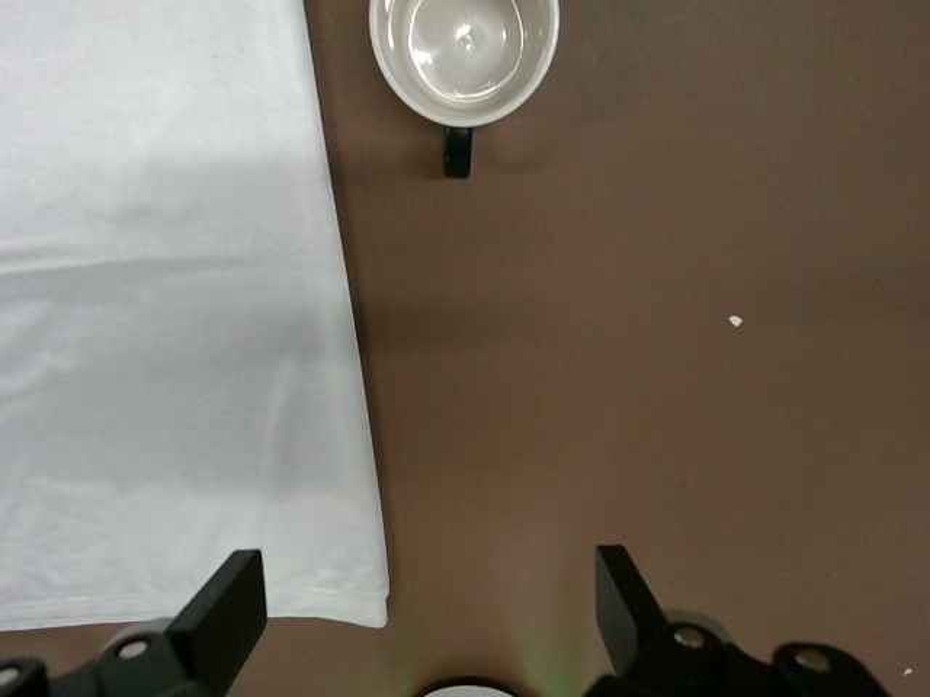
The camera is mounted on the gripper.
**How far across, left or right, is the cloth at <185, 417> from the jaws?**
22.6 centimetres to the left.

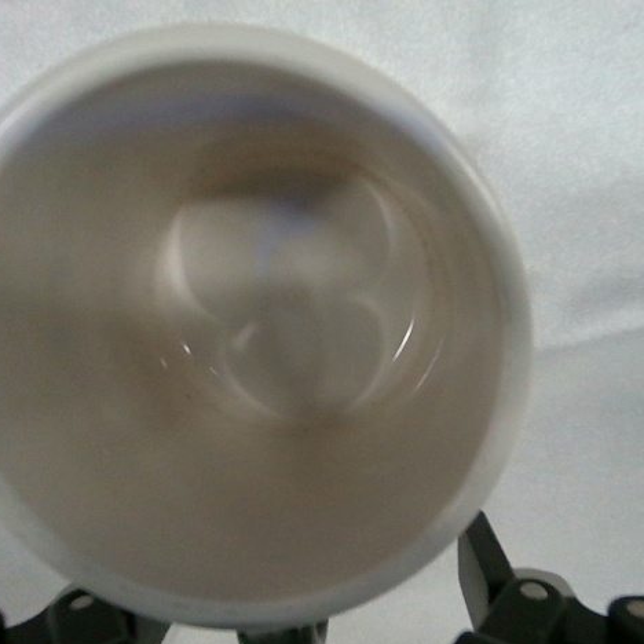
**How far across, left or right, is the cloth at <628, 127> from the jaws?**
9.0 centimetres to the right.

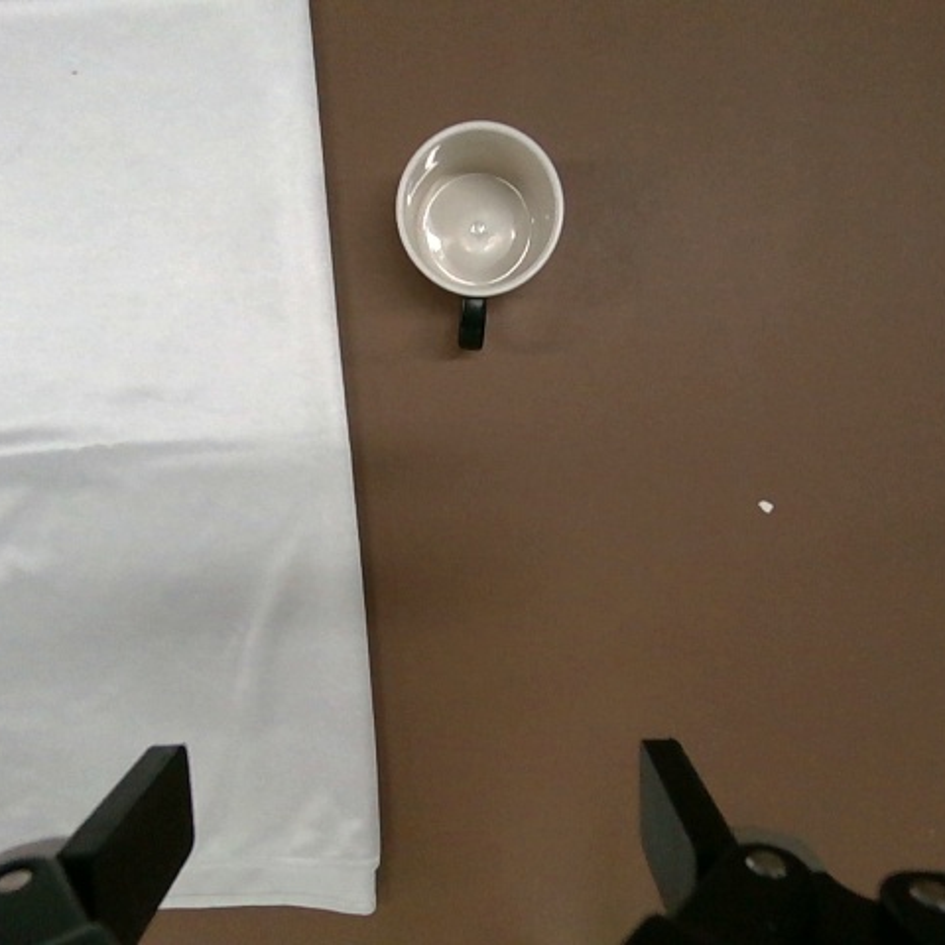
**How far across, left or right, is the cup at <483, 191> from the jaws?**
2.5 centimetres to the right.

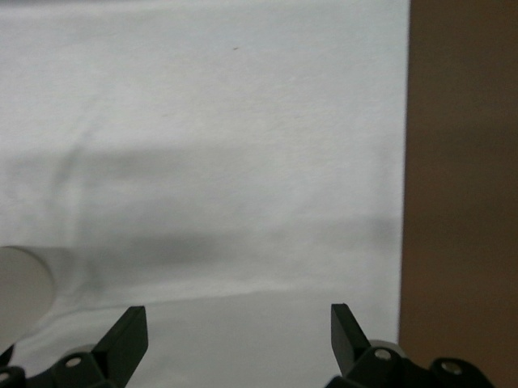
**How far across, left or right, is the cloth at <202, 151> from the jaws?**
4.5 centimetres to the left.

